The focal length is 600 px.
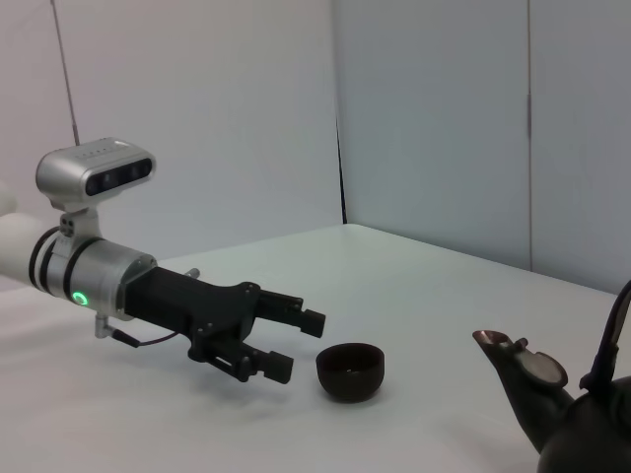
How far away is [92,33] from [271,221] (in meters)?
0.369

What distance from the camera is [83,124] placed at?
80.6 cm

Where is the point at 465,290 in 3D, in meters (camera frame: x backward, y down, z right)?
(-0.654, 0.057, 0.157)

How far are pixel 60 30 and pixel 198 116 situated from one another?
0.206 meters

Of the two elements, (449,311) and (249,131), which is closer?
(449,311)

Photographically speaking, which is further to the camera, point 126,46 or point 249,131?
point 249,131

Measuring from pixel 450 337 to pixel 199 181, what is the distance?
1.635 ft

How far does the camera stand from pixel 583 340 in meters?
0.508

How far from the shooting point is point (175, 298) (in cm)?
43.9

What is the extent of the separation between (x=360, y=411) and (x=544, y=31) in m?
0.447

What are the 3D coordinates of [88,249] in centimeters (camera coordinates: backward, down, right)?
(-45.5, 0.9, -17.7)

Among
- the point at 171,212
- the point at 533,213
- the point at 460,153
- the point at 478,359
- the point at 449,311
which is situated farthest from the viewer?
the point at 171,212

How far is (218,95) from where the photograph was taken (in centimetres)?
88.6

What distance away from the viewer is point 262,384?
1.544 ft

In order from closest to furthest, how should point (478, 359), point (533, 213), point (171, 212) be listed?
point (478, 359) < point (533, 213) < point (171, 212)

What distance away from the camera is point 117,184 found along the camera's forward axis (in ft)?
1.470

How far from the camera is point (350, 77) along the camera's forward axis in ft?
3.101

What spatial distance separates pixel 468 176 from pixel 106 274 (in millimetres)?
485

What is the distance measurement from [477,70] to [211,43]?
0.385 m

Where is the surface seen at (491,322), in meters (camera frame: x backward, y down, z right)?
(-0.559, 0.079, 0.158)

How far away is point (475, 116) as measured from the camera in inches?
28.94

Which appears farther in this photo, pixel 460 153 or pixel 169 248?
pixel 169 248

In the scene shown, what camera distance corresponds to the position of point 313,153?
977mm
